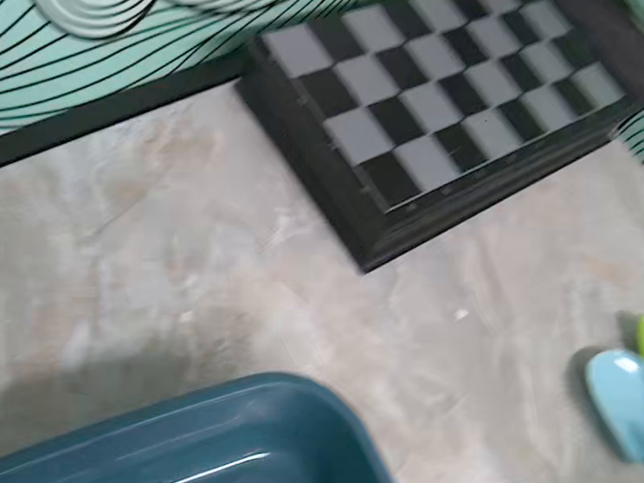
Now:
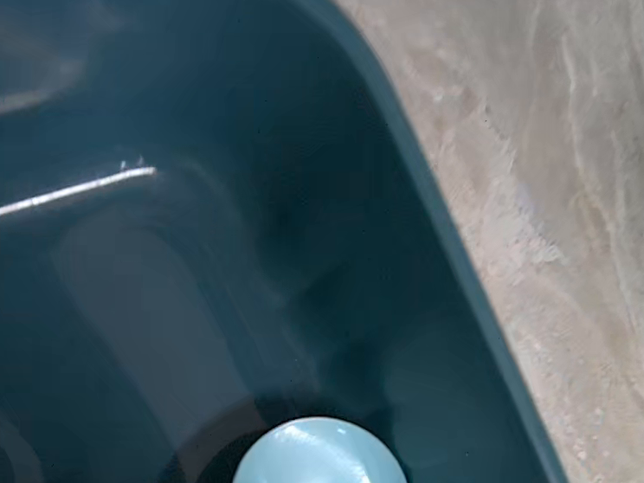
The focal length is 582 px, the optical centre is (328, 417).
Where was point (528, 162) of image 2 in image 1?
[493, 434]
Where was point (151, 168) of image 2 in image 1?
[266, 453]
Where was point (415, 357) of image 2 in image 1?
out of view
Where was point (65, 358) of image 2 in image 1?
out of view
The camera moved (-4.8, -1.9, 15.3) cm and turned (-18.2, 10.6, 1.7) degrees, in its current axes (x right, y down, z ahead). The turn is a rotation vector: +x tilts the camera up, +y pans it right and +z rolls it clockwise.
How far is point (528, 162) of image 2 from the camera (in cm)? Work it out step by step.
In image 1: (493, 434)
Lens distortion: small, but non-square pixels can throw off triangulation
Depth ≈ 25.0 cm
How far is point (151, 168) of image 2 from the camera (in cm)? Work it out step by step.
In image 1: (266, 453)
Lens distortion: small, but non-square pixels can throw off triangulation
Depth ≈ 16.4 cm
